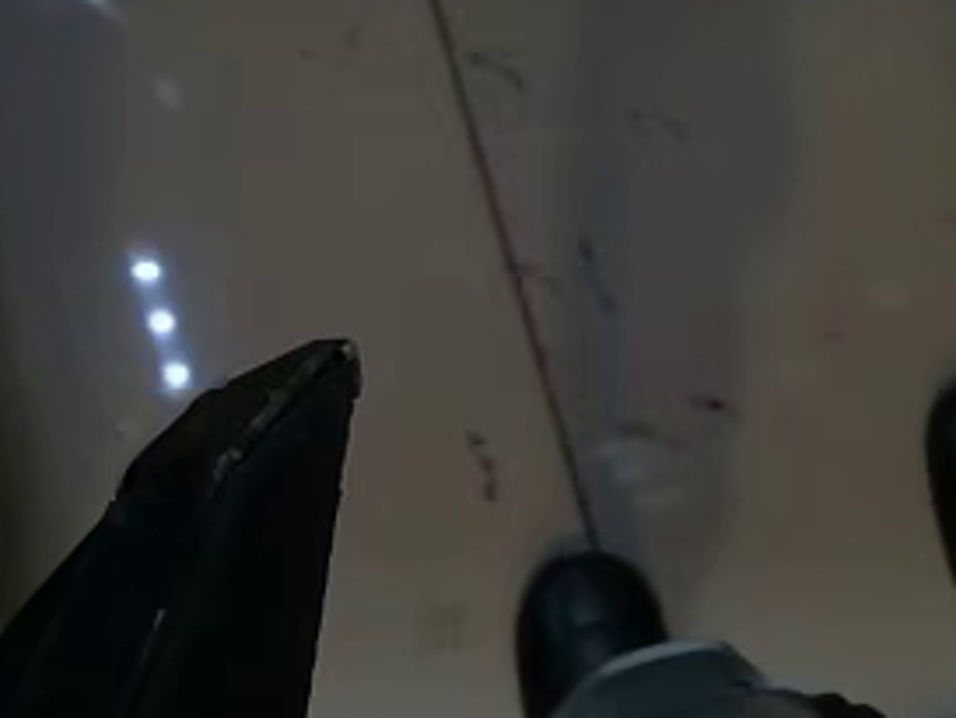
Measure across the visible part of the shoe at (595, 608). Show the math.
Actual size ≈ 6.3 cm
Edge pixels: (519, 668), (641, 574)
Apparent size = √((641 - 519)² + (668 - 574)²) = 154 px
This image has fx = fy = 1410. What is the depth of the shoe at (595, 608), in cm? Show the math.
Distance from the camera = focal length · actual size / apparent size = 1410 · 6.3 / 154 = 57.7 cm
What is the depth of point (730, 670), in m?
0.390
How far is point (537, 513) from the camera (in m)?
0.593
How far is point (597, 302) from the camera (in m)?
0.600
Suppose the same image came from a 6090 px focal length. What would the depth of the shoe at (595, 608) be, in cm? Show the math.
Distance from the camera = focal length · actual size / apparent size = 6090 · 6.3 / 154 = 249.1 cm
